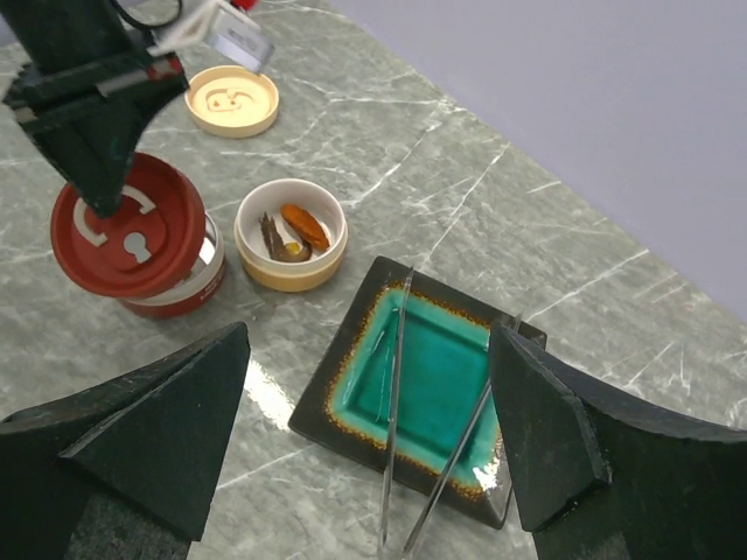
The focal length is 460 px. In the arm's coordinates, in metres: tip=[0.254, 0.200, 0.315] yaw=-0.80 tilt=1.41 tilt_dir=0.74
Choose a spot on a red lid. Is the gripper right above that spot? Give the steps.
Red lid: at (135, 253)
Where the gripper would land: (324, 470)
Error right in the picture ≈ -0.156 m
Error up in the picture ≈ 0.129 m
Picture right, in the arm's axes = (cos(yaw), sin(yaw)) = (cos(-0.80), sin(-0.80)) = (0.697, -0.717)
Picture up, in the arm's axes = (-sin(yaw), cos(yaw)) = (0.717, 0.697)
Move = error right × picture right + error up × picture up = -0.156 × (0.697, -0.717) + 0.129 × (0.717, 0.697) = (-0.016, 0.202) m
Goal = tip + move = (0.254, 0.200) + (-0.016, 0.202) = (0.238, 0.402) m
Distance to move = √((-0.016)² + 0.202²) = 0.203 m
Lined up (within 0.02 m)? 0.203 ≥ 0.02, so no
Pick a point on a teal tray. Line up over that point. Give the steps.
Teal tray: at (341, 413)
Where the gripper would land: (324, 470)
Error right in the picture ≈ 0.012 m
Error up in the picture ≈ 0.047 m
Picture right, in the arm's axes = (cos(yaw), sin(yaw)) = (cos(-0.80), sin(-0.80)) = (0.697, -0.717)
Picture up, in the arm's axes = (-sin(yaw), cos(yaw)) = (0.717, 0.697)
Move = error right × picture right + error up × picture up = 0.012 × (0.697, -0.717) + 0.047 × (0.717, 0.697) = (0.042, 0.024) m
Goal = tip + move = (0.254, 0.200) + (0.042, 0.024) = (0.296, 0.224) m
Distance to move = √(0.042² + 0.024²) = 0.048 m
Lined up already (within 0.02 m)? 0.048 ≥ 0.02, so no
